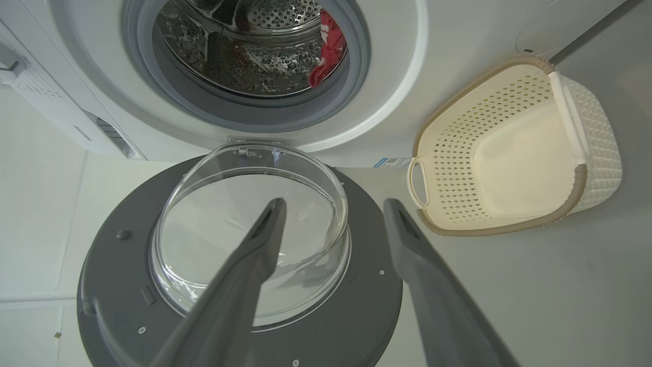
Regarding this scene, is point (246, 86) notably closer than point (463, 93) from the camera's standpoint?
No

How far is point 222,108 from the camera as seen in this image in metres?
0.439

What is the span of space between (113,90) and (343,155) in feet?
1.379

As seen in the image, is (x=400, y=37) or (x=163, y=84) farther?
(x=163, y=84)

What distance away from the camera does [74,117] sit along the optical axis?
44.1 cm

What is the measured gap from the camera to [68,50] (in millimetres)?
298

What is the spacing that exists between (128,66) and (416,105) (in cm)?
42.2

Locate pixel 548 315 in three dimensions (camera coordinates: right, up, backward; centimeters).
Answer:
(34.8, -17.8, -37.3)

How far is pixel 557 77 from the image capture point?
0.903ft

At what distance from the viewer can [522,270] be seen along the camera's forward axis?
423 millimetres

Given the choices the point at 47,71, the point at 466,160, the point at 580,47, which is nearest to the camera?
the point at 580,47

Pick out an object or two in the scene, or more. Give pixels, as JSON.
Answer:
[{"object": "drum", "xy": [254, 51]}]

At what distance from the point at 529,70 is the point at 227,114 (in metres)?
0.456

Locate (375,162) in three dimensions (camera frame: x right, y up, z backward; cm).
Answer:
(12.3, 9.4, -60.9)

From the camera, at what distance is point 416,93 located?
15.18 inches

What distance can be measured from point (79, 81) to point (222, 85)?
0.649ft

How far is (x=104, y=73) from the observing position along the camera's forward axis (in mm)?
341

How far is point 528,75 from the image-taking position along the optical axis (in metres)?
0.314
